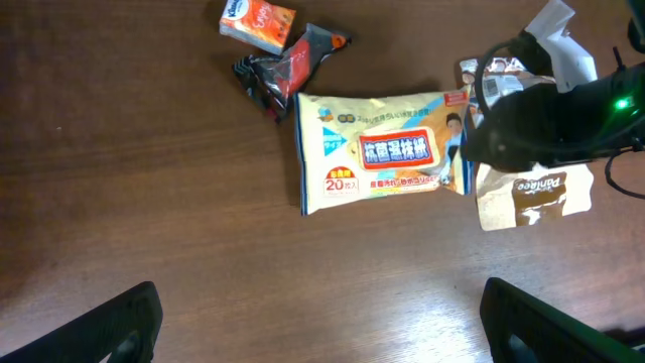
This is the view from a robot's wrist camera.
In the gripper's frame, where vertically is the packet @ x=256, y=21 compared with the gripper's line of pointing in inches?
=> 2.9 in up.
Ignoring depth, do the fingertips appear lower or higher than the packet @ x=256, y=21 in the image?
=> Lower.
